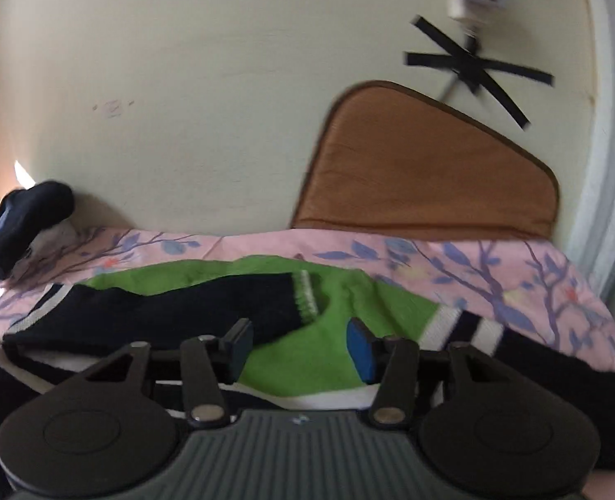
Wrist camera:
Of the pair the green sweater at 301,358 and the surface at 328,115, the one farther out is the surface at 328,115.
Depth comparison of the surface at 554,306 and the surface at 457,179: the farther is the surface at 457,179.
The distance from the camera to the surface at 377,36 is 11.4 in.
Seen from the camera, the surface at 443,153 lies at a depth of 13.2 in.
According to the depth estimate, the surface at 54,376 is 6.6 in from the camera.
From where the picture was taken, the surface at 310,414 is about 2.2 in away.
